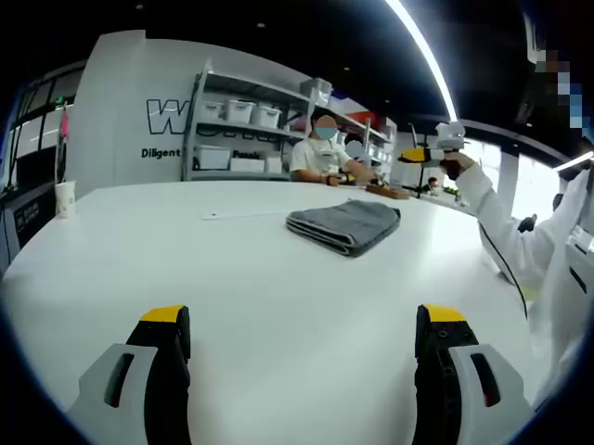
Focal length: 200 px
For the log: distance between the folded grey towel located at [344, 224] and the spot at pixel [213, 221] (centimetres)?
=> approx. 25.9 centimetres
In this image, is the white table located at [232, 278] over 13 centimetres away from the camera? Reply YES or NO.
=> YES
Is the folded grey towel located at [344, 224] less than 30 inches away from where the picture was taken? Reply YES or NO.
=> YES
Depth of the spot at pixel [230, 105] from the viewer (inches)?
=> approx. 69.6 inches
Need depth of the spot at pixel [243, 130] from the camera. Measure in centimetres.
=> approx. 243.4 centimetres
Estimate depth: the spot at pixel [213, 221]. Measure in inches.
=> approx. 14.7 inches
